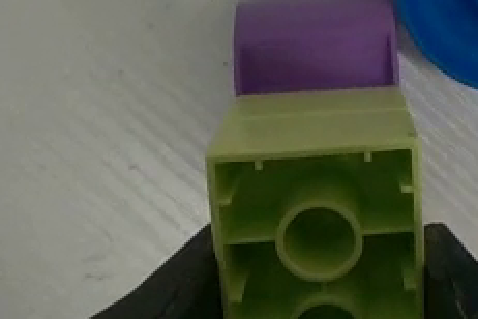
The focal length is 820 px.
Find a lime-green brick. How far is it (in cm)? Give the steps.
Pixel: (311, 170)
Edge pixels: (219, 266), (422, 253)
Span in pixels = sqrt((422 - 219)**2 + (266 - 253)**2) = 203 px
Real span ~ 3.1 cm
Depth = focal length * real span / span in pixels = 820 * 3.1 / 203 = 12.5 cm
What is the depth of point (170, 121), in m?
0.18
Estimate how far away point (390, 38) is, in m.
0.16
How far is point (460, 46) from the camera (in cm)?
16.3
